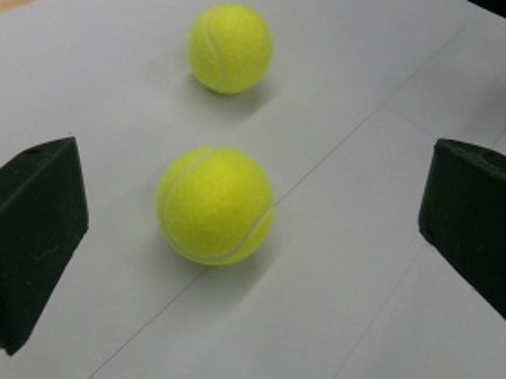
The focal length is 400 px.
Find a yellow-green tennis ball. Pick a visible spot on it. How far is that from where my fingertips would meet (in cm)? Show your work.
Where the fingertips would meet: at (245, 175), depth ~ 10.8 cm
Yellow-green tennis ball: at (216, 193), depth ~ 19.5 cm
Forward = object depth - fingertip depth = 19.5 - 10.8 = 8.7 cm
Right of the fingertips ~ -1.0 cm
Down from the fingertips ~ 0.5 cm
Distance = sqrt(forward**2 + right**2 + down**2) = sqrt(8.7**2 + (-1.0)**2 + 0.5**2) = 8.8 cm
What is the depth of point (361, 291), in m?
0.24
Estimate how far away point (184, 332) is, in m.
0.21
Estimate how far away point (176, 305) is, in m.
0.22
